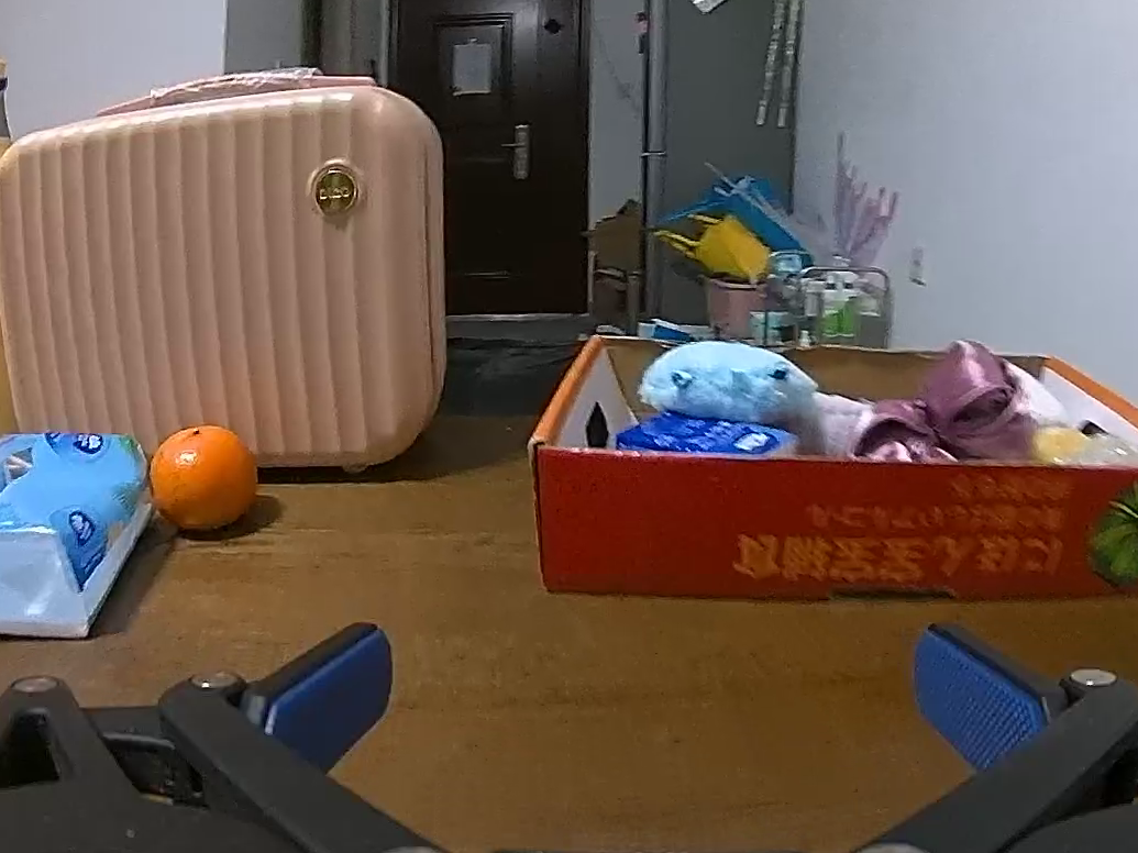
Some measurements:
### To make the orange at (205, 471) bump the blue plush toy by a sideways shove, should the shove go rightward or leftward, as the camera sees it?
a: rightward
b: leftward
a

### Would shifting the orange at (205, 471) a little to the left in the picture bring it closer to the blue plush toy there?
a: no
b: yes
a

